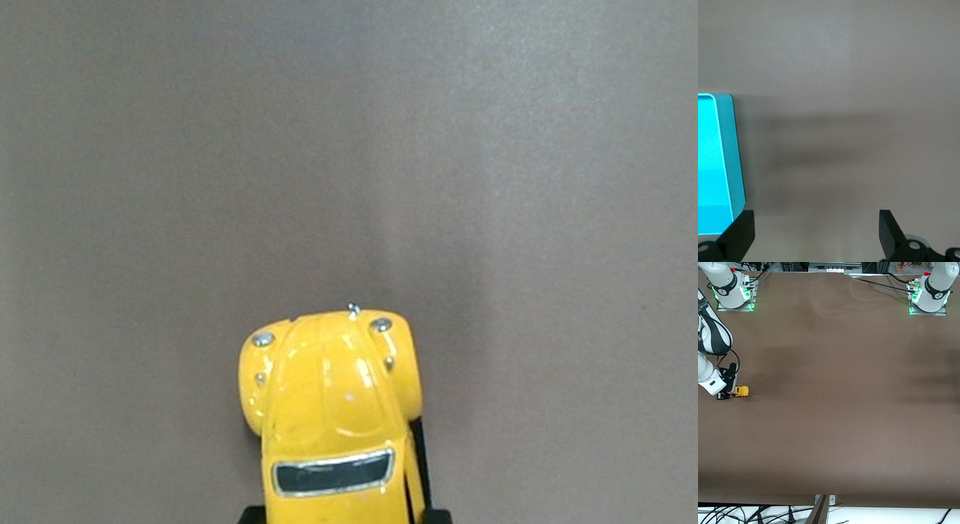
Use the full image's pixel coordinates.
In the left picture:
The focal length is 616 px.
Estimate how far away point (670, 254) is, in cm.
17.8
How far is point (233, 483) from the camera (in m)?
0.182
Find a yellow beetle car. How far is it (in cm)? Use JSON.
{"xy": [335, 485], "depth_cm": 14.2}
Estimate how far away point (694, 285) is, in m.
0.179
